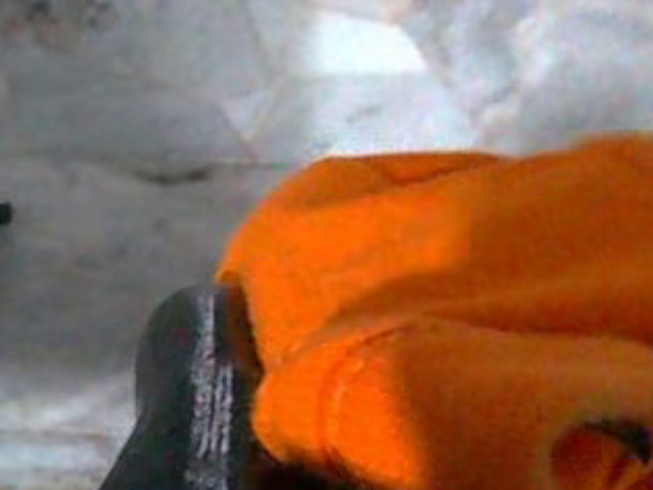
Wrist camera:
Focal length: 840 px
what depth is the orange cloth @ x=513, y=421 at
(Unit: cm) Just the number.
Answer: 5.8
Pixel x=23, y=285 is how far from the camera in cm? Just the number.
Answer: 79.9
Find which of pixel x=289, y=470 and pixel x=345, y=145 lies farther from the camera.
Answer: pixel x=345, y=145
How far from the camera would you say pixel x=458, y=237 is in cm? Just the number.
Answer: 7.8
How far do you reckon the orange cloth @ x=513, y=421 is from pixel x=345, y=145 in cm? Just the number.
Answer: 85.4
How far would I have to move to get from pixel x=289, y=470 to pixel x=458, y=237 in a straight line in cm? Just the number.
Answer: 2.8
i need the depth for pixel x=48, y=120
(Unit: cm) Just the number.
Answer: 88.9
Report the depth value at pixel x=244, y=112. (Unit: cm) Just the number.
Answer: 91.3
